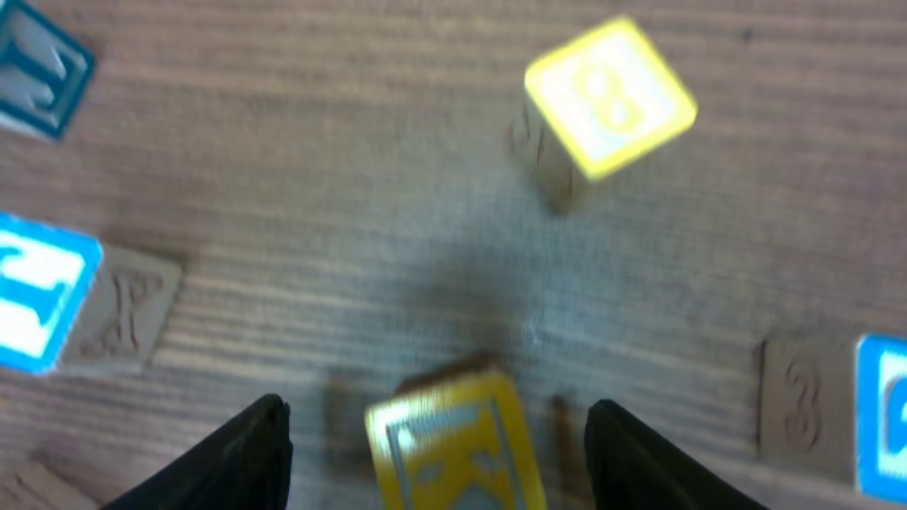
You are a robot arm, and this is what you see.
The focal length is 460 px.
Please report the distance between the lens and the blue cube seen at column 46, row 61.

roughly 133mm

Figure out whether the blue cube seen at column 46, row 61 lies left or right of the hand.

left

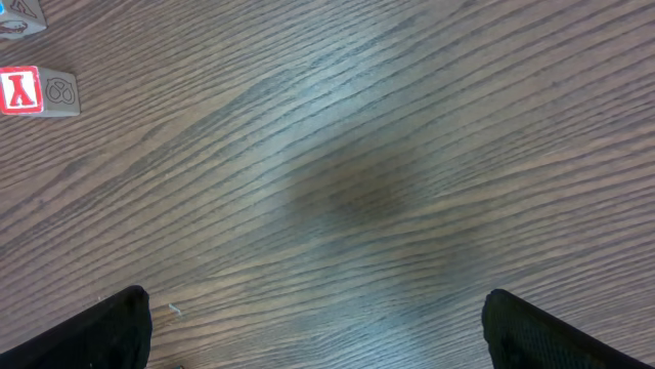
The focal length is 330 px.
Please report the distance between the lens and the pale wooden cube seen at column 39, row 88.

roughly 215mm

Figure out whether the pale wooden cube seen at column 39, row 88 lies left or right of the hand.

left

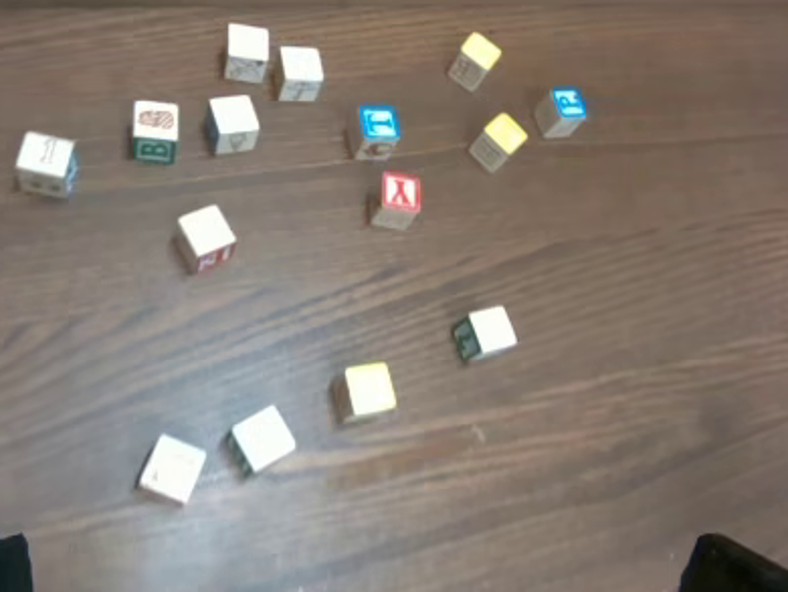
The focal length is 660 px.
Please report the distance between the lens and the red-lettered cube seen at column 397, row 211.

roughly 492mm

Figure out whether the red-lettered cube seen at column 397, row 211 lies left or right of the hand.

right

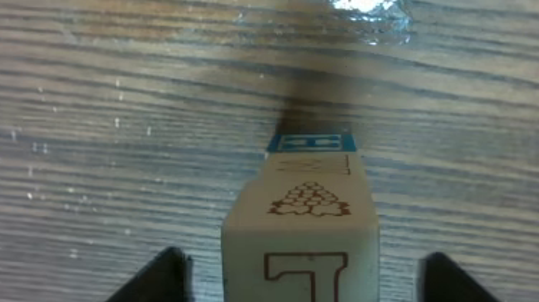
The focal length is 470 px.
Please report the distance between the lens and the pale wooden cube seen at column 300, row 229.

roughly 88mm

